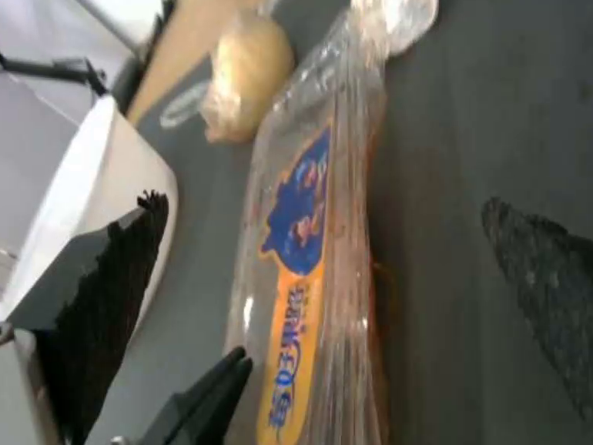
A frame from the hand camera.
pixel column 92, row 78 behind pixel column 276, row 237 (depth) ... 59.0 centimeters
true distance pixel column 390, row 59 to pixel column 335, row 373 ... 16.1 centimeters
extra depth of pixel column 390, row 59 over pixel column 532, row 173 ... 8.4 centimeters
